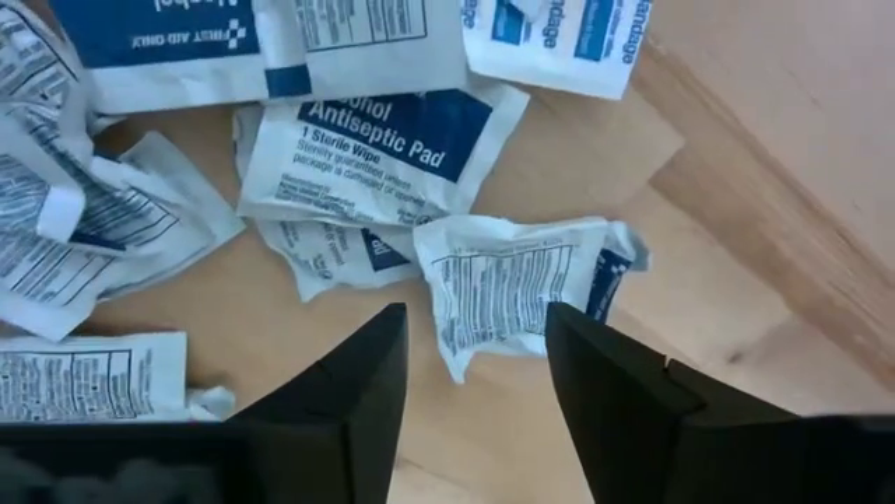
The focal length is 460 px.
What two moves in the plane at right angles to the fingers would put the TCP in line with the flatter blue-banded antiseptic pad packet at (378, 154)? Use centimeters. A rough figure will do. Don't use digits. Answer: three centimetres to the left, four centimetres up
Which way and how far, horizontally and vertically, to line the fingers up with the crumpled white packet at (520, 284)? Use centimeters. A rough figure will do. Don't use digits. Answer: one centimetre to the right, one centimetre up
